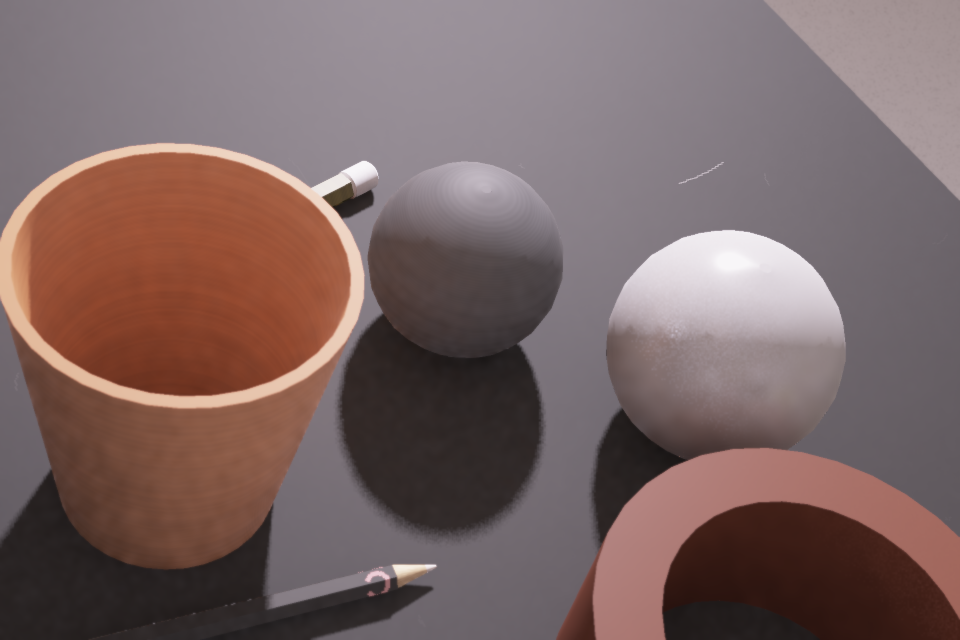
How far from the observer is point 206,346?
38.0cm

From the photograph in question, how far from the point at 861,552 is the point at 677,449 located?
0.192 ft

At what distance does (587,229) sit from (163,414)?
21.4 centimetres

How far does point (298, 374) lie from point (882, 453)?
211 millimetres

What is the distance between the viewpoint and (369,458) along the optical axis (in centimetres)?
39.5

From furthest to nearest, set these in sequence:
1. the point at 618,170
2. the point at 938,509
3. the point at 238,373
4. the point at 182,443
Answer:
1. the point at 618,170
2. the point at 938,509
3. the point at 238,373
4. the point at 182,443

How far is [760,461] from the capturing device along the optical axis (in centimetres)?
36.0

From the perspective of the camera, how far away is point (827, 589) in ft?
1.228

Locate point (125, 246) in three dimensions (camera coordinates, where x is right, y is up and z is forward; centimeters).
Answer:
(-8.8, 1.8, 35.3)

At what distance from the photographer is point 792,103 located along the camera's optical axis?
54.7cm

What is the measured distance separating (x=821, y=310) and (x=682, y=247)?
4.1cm

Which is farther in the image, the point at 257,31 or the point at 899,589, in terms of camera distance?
the point at 257,31

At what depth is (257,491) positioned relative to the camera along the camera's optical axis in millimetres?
342

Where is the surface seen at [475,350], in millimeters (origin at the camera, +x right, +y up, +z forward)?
(-1, -9, 403)

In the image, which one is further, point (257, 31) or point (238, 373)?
point (257, 31)

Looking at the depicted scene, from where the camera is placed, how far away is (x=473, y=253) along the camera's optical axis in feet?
1.265

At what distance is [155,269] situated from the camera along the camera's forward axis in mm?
362
